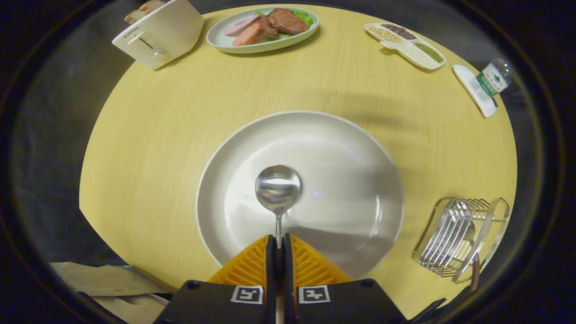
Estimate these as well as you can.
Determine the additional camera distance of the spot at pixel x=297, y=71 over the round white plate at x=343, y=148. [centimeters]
4.4cm
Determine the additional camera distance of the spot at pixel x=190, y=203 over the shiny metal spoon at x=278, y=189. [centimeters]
2.7cm
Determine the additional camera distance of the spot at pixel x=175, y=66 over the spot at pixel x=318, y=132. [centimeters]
7.9cm
